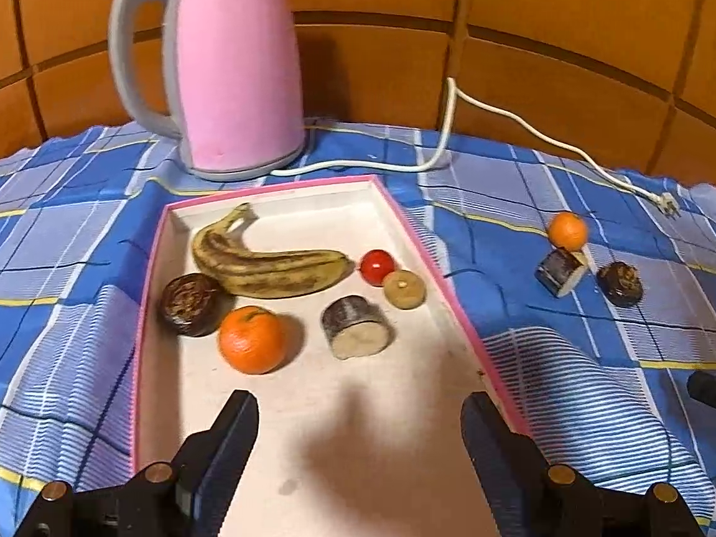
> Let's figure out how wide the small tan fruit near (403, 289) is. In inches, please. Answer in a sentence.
The small tan fruit near (403, 289) is roughly 1.0 inches across.
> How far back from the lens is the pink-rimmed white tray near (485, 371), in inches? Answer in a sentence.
Measured from the camera, the pink-rimmed white tray near (485, 371) is 7.7 inches away.
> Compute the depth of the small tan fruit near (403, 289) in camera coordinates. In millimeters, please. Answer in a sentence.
The camera sees the small tan fruit near (403, 289) at a depth of 241 millimeters.
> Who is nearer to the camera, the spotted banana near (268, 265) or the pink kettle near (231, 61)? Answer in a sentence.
Of the spotted banana near (268, 265) and the pink kettle near (231, 61), the camera is closer to the spotted banana.
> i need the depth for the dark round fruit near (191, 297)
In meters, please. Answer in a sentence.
Along the camera's viewing axis, the dark round fruit near (191, 297) is 0.225 meters out.
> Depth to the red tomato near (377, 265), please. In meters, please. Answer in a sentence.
The z-distance from the camera to the red tomato near (377, 265) is 0.256 meters.
